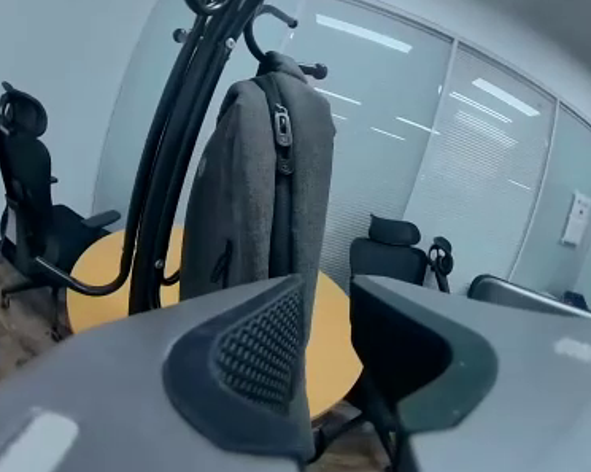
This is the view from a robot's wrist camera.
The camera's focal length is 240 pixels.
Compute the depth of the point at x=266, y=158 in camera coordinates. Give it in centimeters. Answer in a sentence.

The range from the camera to the point at x=266, y=158 is 14.2 centimeters.

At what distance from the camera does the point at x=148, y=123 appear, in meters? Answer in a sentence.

The point at x=148, y=123 is at a depth of 1.329 meters.

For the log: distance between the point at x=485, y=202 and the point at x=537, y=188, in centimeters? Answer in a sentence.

The point at x=485, y=202 and the point at x=537, y=188 are 53.1 centimeters apart.

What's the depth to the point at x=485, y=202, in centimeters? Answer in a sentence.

From the lens, the point at x=485, y=202 is about 131.5 centimeters away.

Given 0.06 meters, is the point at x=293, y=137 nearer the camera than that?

No.

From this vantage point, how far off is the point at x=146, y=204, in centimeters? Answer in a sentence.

Along the camera's viewing axis, the point at x=146, y=204 is 22.6 centimeters out.

